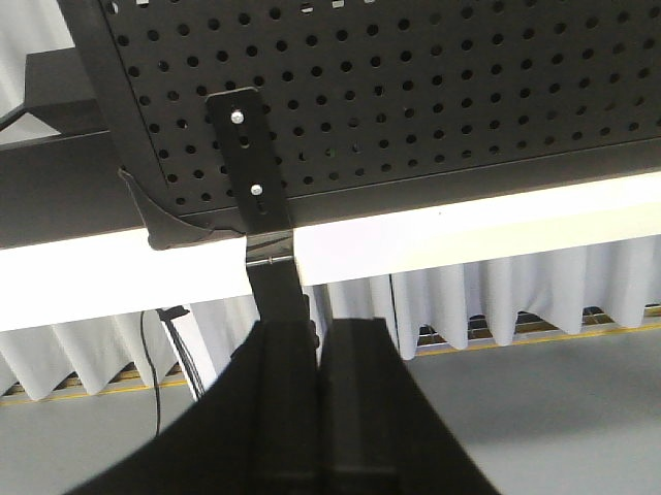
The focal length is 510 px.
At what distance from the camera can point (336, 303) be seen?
47.88 inches

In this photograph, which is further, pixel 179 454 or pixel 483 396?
pixel 483 396

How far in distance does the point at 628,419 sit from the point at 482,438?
1.021 ft

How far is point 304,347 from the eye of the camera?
0.326ft

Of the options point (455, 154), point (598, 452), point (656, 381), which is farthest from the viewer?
point (656, 381)

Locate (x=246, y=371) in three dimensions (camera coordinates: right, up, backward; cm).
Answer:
(-1.3, -2.6, -9.0)

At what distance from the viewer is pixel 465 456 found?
7.1 cm

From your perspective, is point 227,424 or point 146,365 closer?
point 227,424

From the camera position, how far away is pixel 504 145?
0.307m

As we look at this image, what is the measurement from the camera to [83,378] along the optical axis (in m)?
1.340

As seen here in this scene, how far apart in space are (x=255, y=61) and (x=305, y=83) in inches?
1.15

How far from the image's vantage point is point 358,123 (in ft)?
0.978

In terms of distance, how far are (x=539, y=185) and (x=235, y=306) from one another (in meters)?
1.019

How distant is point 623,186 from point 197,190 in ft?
0.871

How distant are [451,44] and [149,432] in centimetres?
124.2

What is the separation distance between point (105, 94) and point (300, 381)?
247 mm

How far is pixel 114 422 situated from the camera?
130.6 centimetres

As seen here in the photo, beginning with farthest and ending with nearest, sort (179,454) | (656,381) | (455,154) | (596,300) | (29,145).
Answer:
(596,300) > (656,381) > (29,145) > (455,154) > (179,454)

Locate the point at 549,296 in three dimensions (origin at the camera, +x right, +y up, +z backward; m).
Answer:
(0.573, -0.175, -1.271)

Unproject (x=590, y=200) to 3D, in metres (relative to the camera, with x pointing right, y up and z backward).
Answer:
(0.167, 0.016, -0.315)

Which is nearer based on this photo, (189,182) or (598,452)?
(189,182)

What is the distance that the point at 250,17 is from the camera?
264mm

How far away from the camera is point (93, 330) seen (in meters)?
1.319
